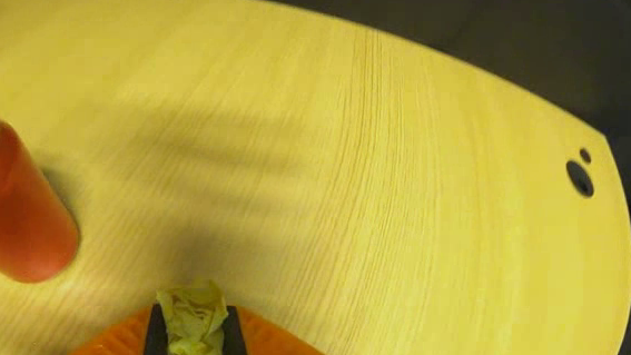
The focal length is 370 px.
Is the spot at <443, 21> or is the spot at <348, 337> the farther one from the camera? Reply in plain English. The spot at <443, 21> is further away.
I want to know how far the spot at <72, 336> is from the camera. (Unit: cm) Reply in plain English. Roughly 14.7 cm.
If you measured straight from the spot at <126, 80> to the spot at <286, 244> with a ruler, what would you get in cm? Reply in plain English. Looks like 21.4 cm.
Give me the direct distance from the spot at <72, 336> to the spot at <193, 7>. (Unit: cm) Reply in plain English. Approximately 41.1 cm.
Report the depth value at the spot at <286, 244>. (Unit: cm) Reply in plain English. The camera is 22.4 cm from the spot at <286, 244>.
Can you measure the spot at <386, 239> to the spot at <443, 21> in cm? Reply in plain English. They're about 31.9 cm apart.
